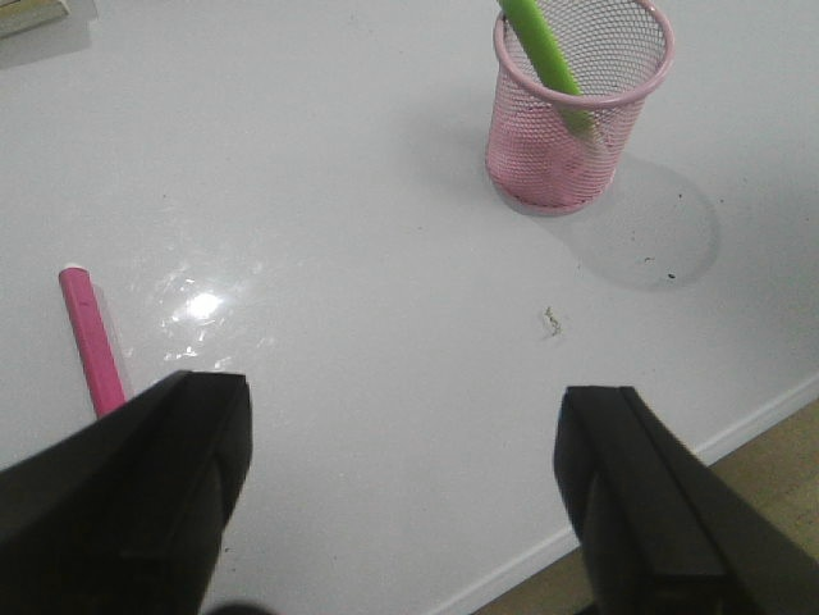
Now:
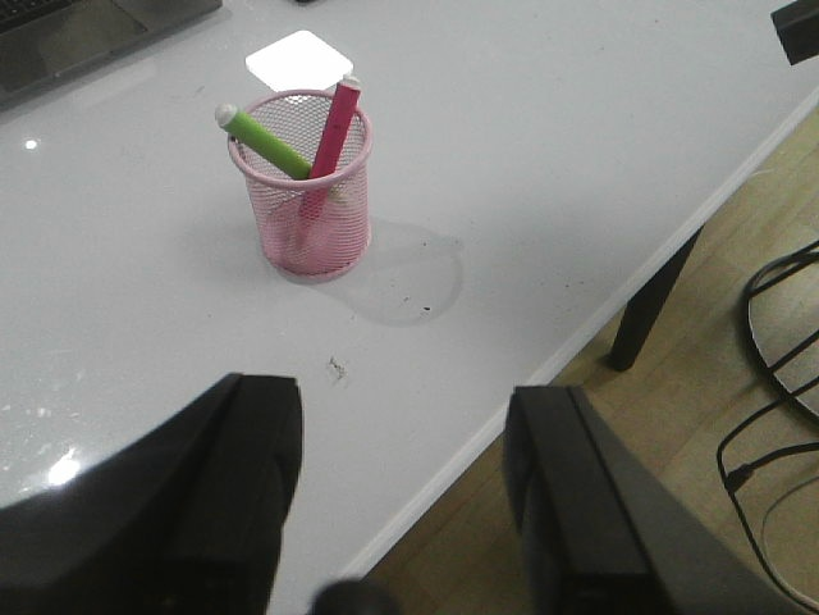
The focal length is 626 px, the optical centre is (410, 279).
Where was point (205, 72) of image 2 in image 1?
out of view
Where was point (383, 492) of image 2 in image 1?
hidden
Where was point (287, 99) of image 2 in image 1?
out of view
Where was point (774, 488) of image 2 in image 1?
out of view
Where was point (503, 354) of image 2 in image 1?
[758, 355]
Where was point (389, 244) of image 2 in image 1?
[635, 186]
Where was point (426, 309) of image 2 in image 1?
[670, 276]
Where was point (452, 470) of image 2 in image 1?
hidden
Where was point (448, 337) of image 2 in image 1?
[691, 317]
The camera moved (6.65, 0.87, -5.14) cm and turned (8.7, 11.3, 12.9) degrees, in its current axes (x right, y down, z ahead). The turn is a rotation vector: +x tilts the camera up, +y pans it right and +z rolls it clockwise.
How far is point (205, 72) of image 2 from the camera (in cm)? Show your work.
Match in image 1: out of view, so can't triangulate
Depth ≈ 58.1 cm
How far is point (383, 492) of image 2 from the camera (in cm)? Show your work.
Match in image 1: hidden, so can't triangulate
Depth ≈ 35.8 cm
